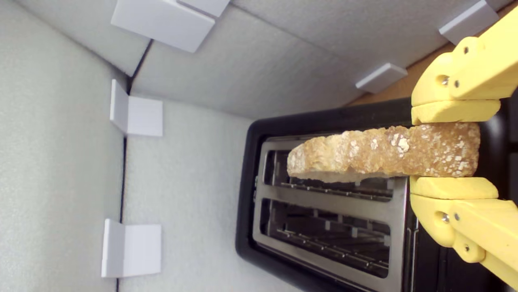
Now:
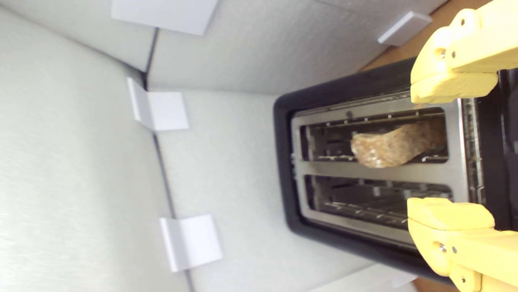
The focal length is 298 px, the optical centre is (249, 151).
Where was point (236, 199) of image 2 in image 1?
[198, 215]
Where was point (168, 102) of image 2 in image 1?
[147, 108]
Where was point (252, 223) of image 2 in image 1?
[209, 241]
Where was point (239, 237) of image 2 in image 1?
[193, 253]
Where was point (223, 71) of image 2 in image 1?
[206, 89]
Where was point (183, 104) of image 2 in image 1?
[161, 113]
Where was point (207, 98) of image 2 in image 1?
[187, 111]
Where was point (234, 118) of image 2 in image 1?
[210, 135]
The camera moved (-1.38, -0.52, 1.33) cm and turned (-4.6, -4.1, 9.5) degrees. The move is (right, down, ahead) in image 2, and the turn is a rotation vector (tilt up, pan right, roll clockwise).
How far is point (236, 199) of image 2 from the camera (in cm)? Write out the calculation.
In image 1: (198, 215)
Lens distortion: small
With the camera's turn undone = (198, 215) rotated by (4.6, 4.1, -9.5) degrees = (229, 196)
Shift in x = 229 − 236 = -7 px, too small to triangulate
Estimated depth ≈ 50.9 cm
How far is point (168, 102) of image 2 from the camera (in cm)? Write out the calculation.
In image 1: (147, 108)
Lens distortion: small
With the camera's turn undone = (147, 108) rotated by (4.6, 4.1, -9.5) degrees = (162, 100)
Shift in x = 162 − 168 = -6 px, too small to triangulate
Estimated depth ≈ 48.2 cm
